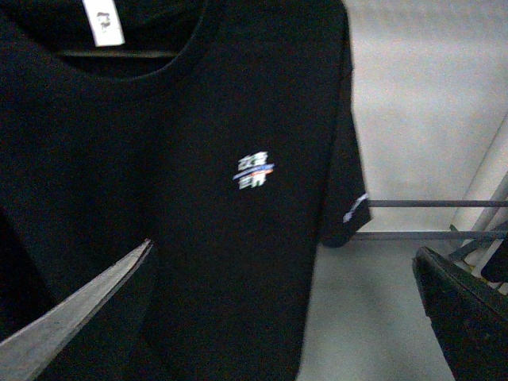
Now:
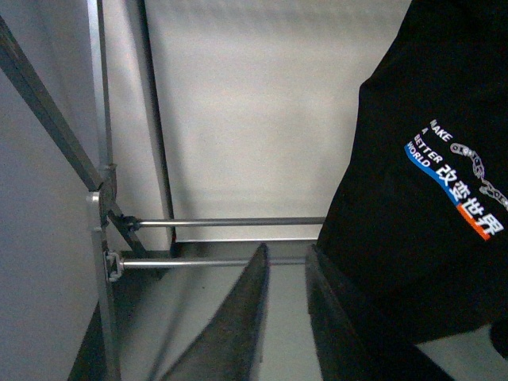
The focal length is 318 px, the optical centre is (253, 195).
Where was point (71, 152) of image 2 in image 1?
hidden
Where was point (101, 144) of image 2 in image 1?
hidden
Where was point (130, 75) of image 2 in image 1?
hidden
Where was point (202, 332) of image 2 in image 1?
on the gripper
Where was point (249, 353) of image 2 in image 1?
on the gripper
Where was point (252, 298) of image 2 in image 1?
on the gripper
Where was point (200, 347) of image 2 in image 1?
on the gripper
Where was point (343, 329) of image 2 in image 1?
on the gripper
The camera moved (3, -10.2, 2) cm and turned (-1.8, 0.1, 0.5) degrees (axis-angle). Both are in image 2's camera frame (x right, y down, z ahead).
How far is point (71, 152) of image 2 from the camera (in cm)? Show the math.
In image 1: hidden, so can't triangulate
Depth ≈ 66.6 cm
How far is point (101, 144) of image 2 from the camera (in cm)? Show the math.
In image 1: hidden, so can't triangulate
Depth ≈ 86.3 cm
